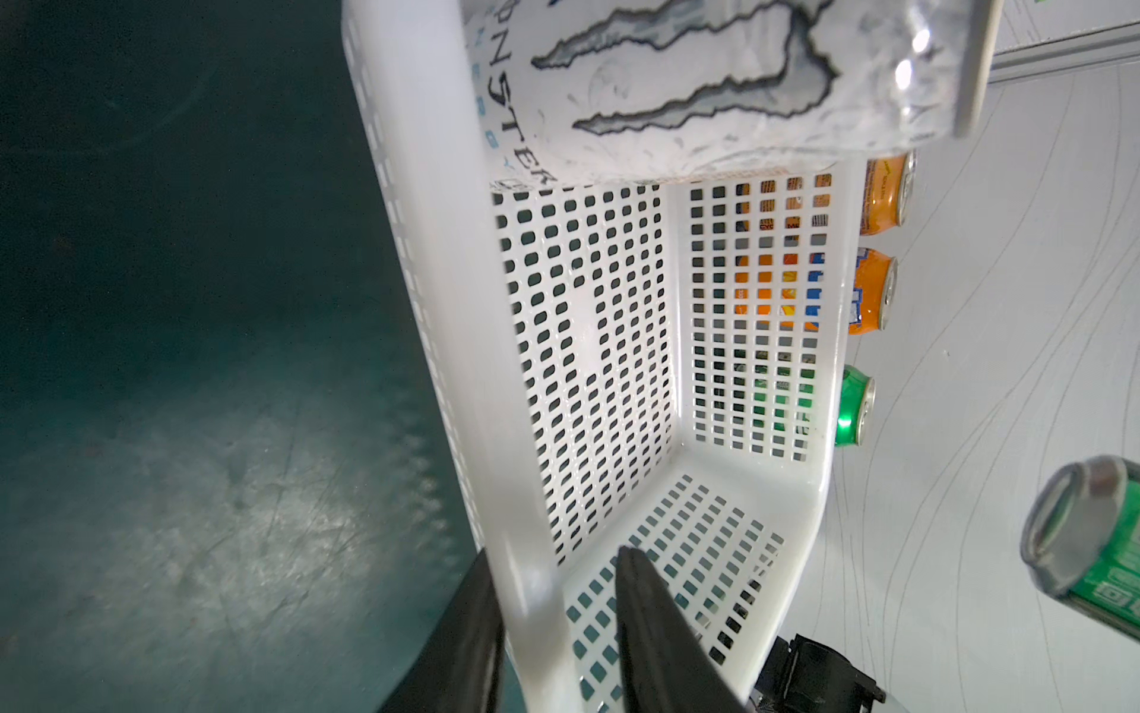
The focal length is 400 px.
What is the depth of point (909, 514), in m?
0.64
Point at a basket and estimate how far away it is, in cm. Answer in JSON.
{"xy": [631, 320], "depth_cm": 25.1}
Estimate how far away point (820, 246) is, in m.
0.22
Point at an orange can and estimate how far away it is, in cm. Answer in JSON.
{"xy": [876, 268], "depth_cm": 29.1}
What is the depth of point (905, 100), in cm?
6.4
